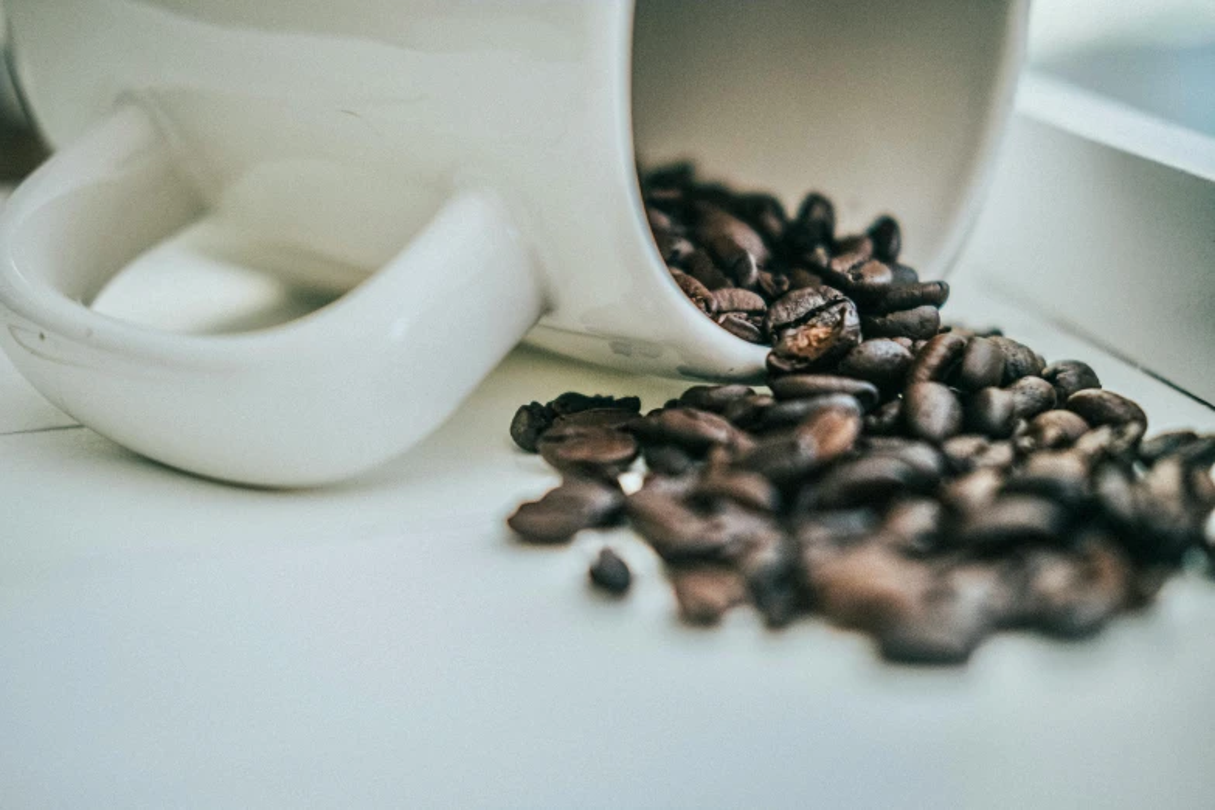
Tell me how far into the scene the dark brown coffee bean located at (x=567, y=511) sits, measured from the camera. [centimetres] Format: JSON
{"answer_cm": 15.8}
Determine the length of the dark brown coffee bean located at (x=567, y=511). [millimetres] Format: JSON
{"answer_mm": 12}
